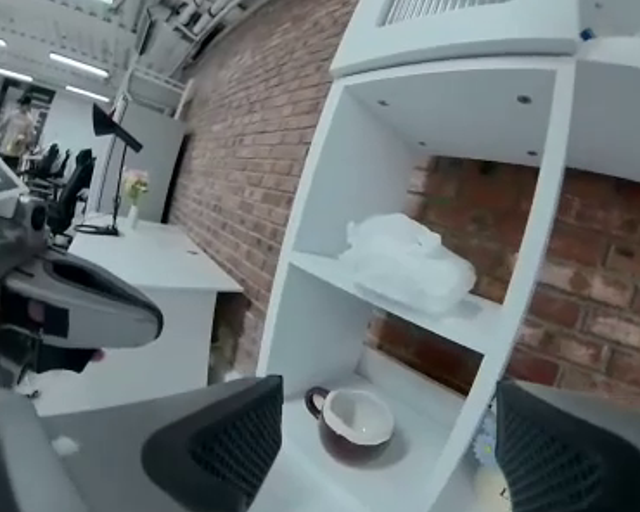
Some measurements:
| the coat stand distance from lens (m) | not in frame |
| point (x=561, y=355) to the cup seen at (x=352, y=419) straight line (m) | 0.369 |
| point (x=424, y=59) z-depth (m) | 0.221 |
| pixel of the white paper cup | can't see any white paper cup |
